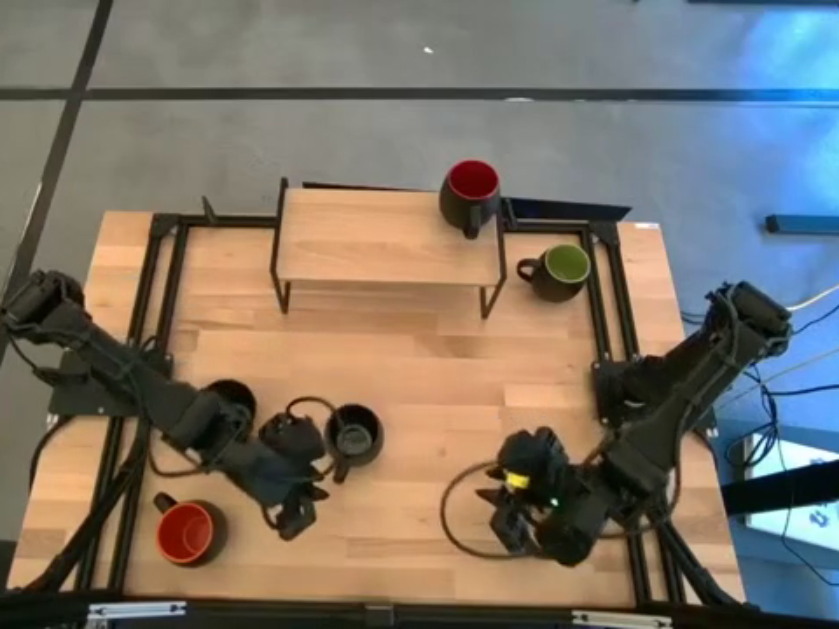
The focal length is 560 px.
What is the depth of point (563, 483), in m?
0.701
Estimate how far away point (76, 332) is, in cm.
63.7
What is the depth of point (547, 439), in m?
0.790
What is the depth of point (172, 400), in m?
0.648
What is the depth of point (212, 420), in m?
0.656
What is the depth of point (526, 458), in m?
0.721
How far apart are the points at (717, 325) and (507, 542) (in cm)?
37.0
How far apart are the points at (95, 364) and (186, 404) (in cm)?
11.2
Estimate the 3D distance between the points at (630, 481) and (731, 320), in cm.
22.0
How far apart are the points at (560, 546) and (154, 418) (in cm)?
48.6
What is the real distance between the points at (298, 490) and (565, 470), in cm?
34.7
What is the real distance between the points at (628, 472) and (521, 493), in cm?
16.9
